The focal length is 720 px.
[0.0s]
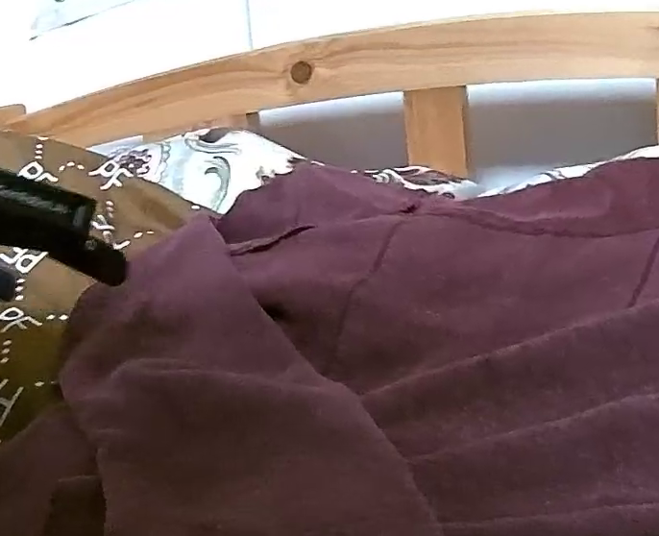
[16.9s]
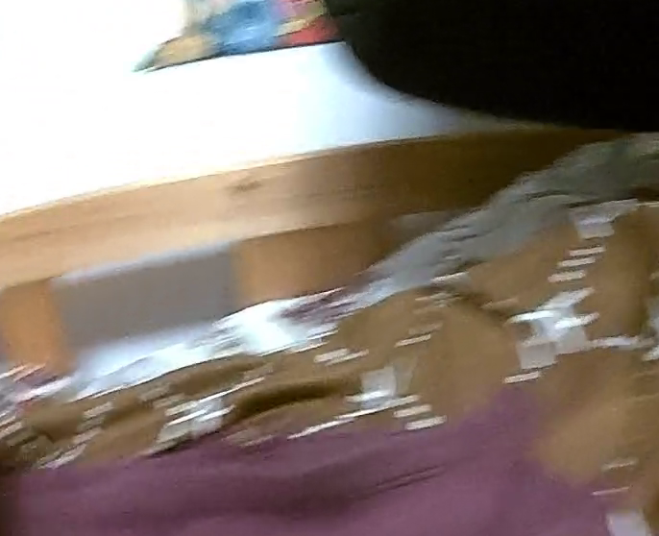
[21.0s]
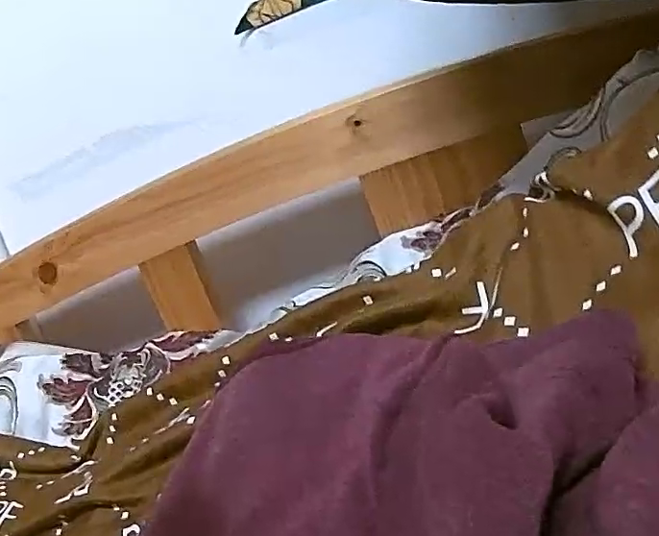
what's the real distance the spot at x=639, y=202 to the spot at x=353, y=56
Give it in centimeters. 35.0cm
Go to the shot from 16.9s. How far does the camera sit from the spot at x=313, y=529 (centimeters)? 26.2cm
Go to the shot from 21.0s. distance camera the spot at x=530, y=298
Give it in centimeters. 30.0cm
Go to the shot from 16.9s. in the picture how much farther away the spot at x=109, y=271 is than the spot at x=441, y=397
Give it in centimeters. 21.6cm
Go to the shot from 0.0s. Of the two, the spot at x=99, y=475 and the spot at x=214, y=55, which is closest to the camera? the spot at x=99, y=475
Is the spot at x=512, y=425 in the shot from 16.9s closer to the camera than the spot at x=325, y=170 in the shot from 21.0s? yep
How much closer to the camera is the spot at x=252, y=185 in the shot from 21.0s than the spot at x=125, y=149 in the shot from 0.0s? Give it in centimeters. 8.2cm
